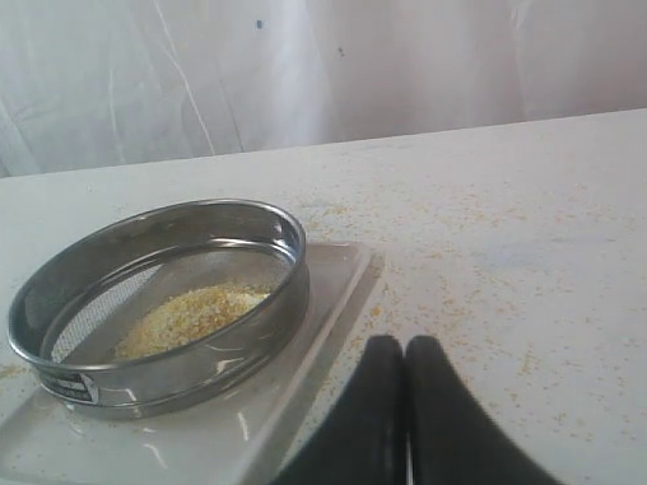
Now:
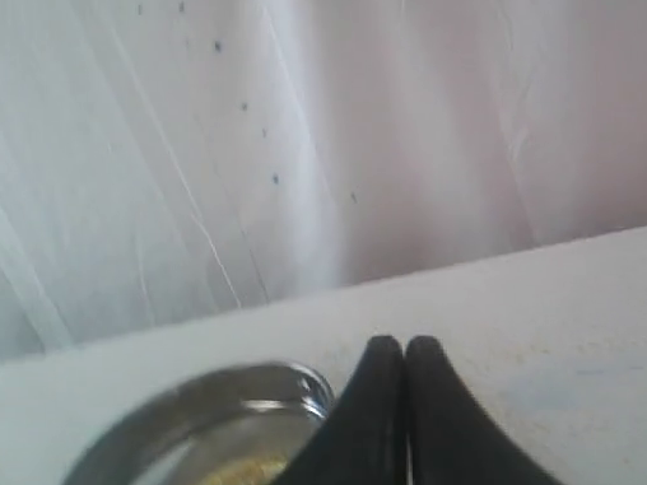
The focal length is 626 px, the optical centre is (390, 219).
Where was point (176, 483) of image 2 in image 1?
[140, 305]
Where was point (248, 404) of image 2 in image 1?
[218, 239]
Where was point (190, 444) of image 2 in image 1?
[155, 269]
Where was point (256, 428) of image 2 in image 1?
[224, 260]
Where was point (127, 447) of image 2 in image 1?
[91, 266]
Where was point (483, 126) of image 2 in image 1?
out of view
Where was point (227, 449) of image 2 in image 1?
[193, 280]
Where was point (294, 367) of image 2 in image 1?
[268, 209]
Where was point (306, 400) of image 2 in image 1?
[277, 241]
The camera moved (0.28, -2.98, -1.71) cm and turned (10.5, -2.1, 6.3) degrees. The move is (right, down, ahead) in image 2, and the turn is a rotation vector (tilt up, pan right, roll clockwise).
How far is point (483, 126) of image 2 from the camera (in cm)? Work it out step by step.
Match in image 1: out of view, so can't triangulate
Depth ≈ 78.3 cm
